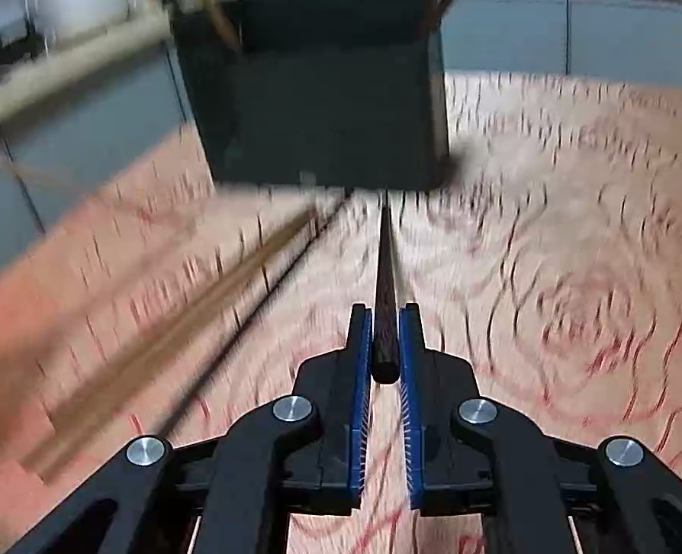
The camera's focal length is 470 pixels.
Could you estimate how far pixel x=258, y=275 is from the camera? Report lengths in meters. 0.31m
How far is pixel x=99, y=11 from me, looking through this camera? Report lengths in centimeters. 96cm
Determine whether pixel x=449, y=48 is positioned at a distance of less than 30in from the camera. No
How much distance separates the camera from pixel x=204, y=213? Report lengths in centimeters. 38cm
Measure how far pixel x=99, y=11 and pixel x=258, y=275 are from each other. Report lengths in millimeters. 1104mm
